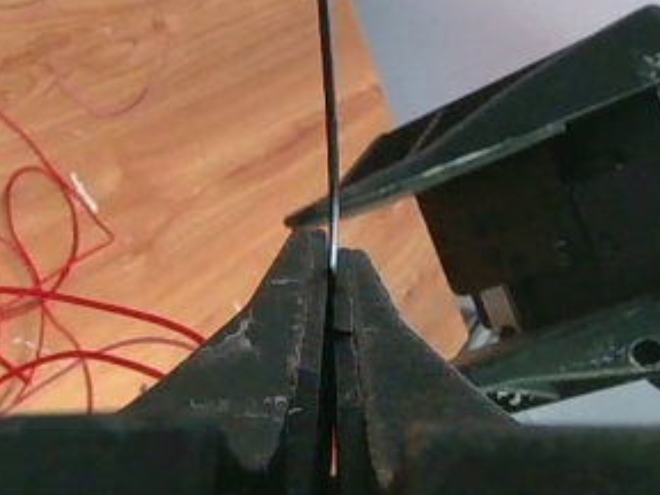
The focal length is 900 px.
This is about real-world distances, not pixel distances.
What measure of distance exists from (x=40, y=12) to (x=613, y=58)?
13.74 inches

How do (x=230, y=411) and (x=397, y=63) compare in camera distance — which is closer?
(x=230, y=411)

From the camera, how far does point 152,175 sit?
0.55 metres

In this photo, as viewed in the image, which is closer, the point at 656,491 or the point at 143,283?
the point at 656,491

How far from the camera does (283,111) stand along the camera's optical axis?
2.210 feet

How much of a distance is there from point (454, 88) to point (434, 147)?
605 millimetres

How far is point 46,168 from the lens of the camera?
47.8 cm

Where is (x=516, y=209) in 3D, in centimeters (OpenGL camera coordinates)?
(5.9, 1.2, -28.2)

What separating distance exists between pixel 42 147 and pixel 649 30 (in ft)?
1.10

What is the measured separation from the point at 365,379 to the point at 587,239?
19.7 centimetres

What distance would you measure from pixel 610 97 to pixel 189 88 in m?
0.38

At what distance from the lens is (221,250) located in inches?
23.20

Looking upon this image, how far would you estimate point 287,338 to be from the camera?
102mm

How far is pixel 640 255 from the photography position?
263 millimetres

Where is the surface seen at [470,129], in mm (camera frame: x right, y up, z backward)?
(39, 33, -247)

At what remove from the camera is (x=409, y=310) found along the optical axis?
788mm

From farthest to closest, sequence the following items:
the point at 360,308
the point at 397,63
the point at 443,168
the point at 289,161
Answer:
the point at 397,63 > the point at 289,161 > the point at 443,168 > the point at 360,308

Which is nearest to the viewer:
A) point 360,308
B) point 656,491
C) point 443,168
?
point 656,491

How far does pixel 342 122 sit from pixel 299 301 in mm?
640

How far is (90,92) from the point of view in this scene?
513mm

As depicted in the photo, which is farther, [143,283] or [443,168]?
[143,283]

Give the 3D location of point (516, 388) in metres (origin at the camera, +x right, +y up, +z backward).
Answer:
(0.051, -0.038, -0.248)

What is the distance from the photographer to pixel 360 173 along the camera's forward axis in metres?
0.28
